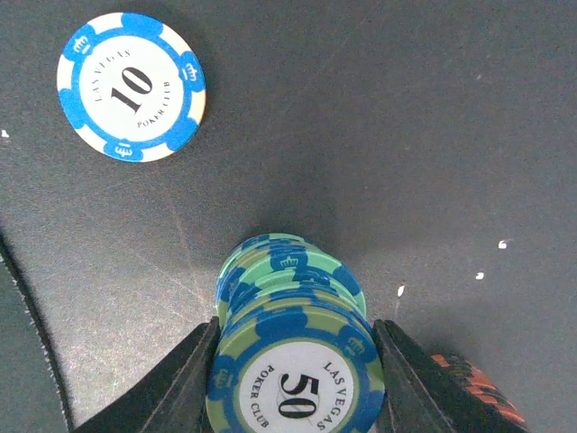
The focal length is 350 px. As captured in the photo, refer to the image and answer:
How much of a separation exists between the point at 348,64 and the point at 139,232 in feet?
0.276

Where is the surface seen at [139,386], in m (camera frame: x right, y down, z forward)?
(-0.025, 0.029, 0.061)

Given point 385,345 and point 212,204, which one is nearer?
point 385,345

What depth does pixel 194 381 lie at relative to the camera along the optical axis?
0.072 metres

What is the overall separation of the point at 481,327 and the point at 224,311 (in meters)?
0.100

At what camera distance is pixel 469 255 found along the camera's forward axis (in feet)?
0.415

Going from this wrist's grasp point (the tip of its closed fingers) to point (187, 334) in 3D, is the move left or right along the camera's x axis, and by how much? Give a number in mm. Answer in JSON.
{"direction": "left", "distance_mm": 37}

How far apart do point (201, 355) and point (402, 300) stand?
0.264 feet

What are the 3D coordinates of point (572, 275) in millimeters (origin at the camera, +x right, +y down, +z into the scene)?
(110, 22, 133)

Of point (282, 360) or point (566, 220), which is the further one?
point (566, 220)

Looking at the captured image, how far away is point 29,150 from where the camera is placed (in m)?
0.104

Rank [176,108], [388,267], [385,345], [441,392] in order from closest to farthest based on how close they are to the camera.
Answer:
[441,392] < [385,345] < [176,108] < [388,267]

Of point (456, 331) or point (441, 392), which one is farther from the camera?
point (456, 331)

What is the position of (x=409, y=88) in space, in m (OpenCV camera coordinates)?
(0.040, -0.041, 0.111)

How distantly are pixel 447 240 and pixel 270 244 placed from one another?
0.211 feet

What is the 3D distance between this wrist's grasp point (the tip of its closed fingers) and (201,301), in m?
0.040

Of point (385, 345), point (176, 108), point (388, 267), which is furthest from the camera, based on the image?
point (388, 267)

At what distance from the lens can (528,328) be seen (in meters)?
0.136

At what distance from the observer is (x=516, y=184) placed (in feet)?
0.401

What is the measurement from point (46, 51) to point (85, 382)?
10.7 centimetres

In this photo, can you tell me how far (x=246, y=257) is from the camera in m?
0.103

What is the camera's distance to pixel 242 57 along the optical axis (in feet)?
0.342

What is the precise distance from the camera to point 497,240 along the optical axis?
12.6 centimetres

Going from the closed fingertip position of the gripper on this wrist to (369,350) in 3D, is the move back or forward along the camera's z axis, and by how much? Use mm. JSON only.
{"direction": "back", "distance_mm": 19}

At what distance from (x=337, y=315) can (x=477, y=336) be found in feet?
0.294

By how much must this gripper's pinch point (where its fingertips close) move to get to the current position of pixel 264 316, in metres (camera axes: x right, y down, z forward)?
(-0.007, -0.013, -0.022)

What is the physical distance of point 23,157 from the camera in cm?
10.4
